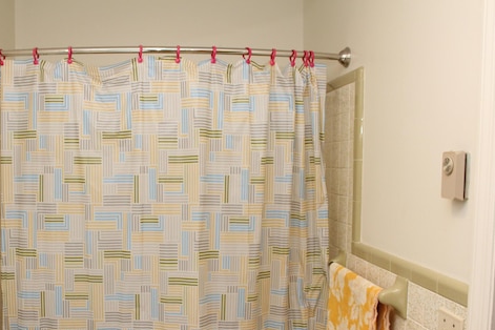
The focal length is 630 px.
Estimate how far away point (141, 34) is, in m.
2.717
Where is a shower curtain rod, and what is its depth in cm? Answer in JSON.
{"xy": [243, 52], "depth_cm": 213.9}
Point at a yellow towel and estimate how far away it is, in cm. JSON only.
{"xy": [357, 326], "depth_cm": 195.1}
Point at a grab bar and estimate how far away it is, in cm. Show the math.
Pixel: (389, 292)
Edge pixels: (336, 255), (406, 303)
Apparent span = sqrt((406 - 336)**2 + (303 - 255)**2) = 85 px
Actual span ~ 24.3 cm
Distance = focal length * actual span / apparent span = 630 * 24.3 / 85 = 180.1 cm
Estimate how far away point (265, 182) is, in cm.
222.3
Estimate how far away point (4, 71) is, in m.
2.152
